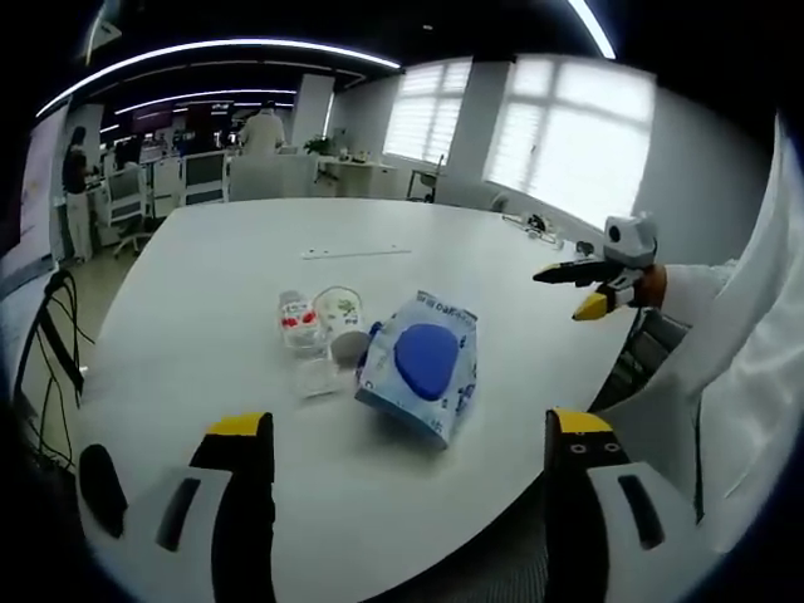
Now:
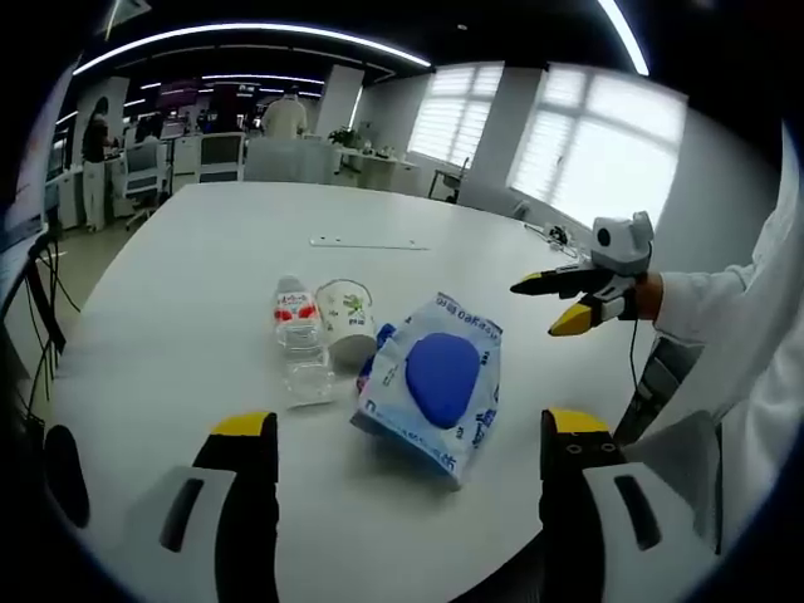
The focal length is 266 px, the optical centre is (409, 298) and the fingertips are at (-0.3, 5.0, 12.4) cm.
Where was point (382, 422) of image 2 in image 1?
[380, 395]
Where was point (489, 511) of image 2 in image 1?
[477, 467]
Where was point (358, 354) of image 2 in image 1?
[355, 349]
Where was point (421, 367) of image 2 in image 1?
[407, 353]
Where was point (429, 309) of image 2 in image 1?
[410, 305]
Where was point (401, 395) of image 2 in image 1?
[392, 376]
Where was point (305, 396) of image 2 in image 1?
[314, 387]
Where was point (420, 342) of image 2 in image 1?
[405, 332]
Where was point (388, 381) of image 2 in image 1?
[381, 366]
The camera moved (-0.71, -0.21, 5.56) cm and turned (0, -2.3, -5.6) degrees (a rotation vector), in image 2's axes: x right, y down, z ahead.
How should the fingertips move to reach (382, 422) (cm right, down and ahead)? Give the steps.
Match in image 1: (380, 395)
Lens distortion: too large to triangulate
Depth by eye: about 17.1 cm
Right of the camera: about -1.8 cm
Down from the camera: about 8.6 cm
Offset = (right, down, depth) - fingertips = (-1.8, 8.6, 17.1) - (-0.3, 5.0, 12.4) = (-1.5, 3.6, 4.7) cm
If I closed now, would that point be between the fingertips? no
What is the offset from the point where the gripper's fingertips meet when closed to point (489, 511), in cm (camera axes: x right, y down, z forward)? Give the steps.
Match in image 1: (477, 467)
Lens distortion: too large to triangulate
Depth by eye: about 17.6 cm
Right of the camera: about 7.3 cm
Down from the camera: about 19.5 cm
Offset = (right, down, depth) - fingertips = (7.3, 19.5, 17.6) - (-0.3, 5.0, 12.4) = (7.6, 14.5, 5.2) cm
If I closed now, would that point be between the fingertips? no
